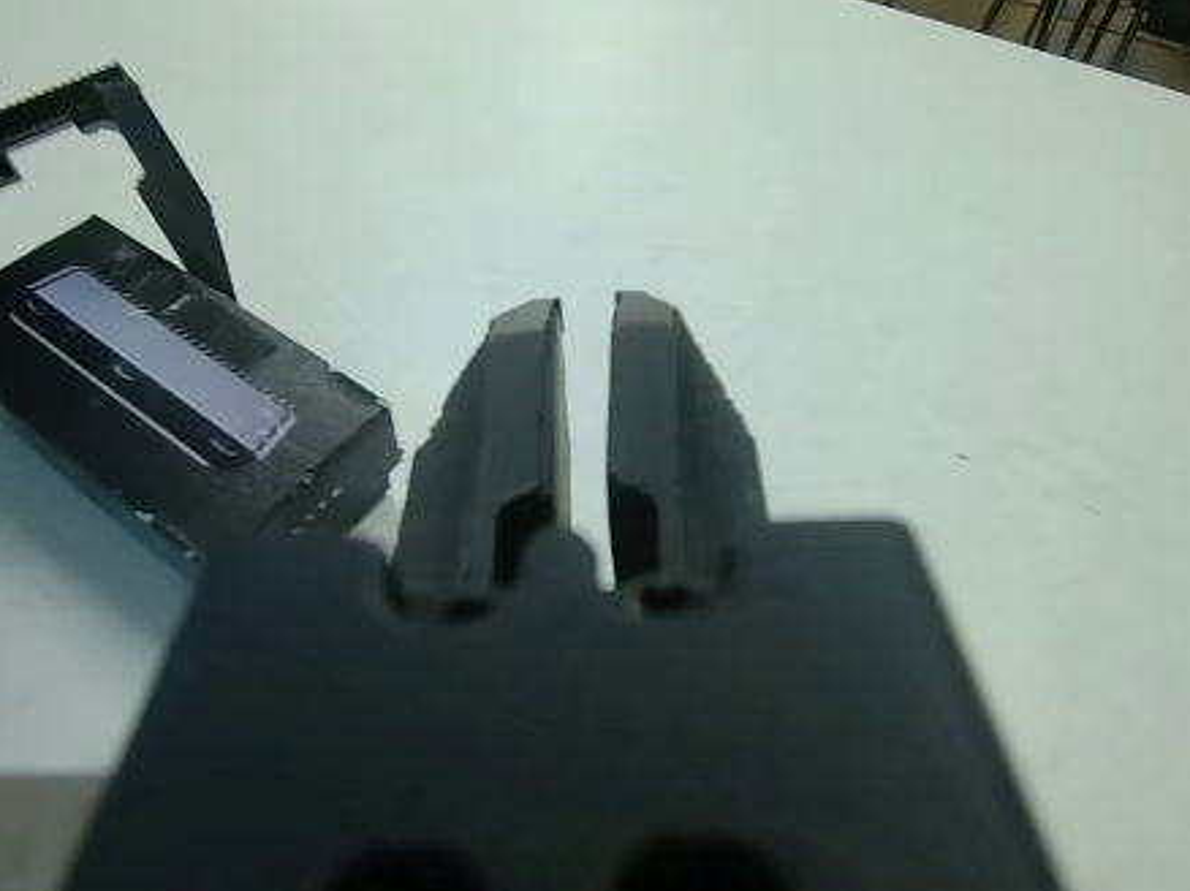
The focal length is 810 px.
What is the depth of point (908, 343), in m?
0.294
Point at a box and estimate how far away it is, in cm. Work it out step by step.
Pixel: (215, 435)
Endpoints: (91, 492), (224, 297)
Apparent size = √((224 - 91)² + (492 - 297)²) = 236 px
Real size ≈ 5.7 cm
Depth = focal length × real size / apparent size = 810 × 5.7 / 236 = 19.6 cm
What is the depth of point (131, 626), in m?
0.184
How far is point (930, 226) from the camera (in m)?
0.367
